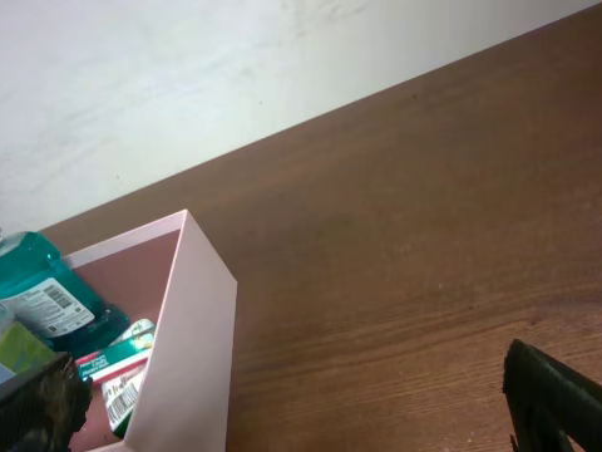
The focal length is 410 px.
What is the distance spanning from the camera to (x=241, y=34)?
0.53m

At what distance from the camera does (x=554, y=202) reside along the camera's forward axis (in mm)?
318

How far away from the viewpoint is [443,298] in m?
0.29

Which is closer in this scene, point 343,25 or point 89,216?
point 343,25

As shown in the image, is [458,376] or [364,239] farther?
[364,239]

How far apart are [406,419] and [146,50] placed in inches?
20.99

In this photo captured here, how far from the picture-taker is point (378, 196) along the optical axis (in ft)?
1.33

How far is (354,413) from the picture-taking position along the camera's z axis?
0.815ft

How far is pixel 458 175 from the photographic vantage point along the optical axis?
385 mm

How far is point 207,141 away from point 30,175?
0.986 ft

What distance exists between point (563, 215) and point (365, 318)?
0.16 m

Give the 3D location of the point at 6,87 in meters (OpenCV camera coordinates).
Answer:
(-0.420, -0.198, 0.549)

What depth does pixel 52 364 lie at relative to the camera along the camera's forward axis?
80 mm

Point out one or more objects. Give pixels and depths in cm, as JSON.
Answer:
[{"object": "pale wall", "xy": [128, 75], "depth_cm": 55.3}]

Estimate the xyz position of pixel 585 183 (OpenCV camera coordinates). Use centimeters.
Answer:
(21.5, -3.2, 32.1)

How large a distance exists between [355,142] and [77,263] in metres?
0.34

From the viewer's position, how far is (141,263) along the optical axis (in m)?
0.35

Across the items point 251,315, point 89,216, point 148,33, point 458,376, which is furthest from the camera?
point 89,216
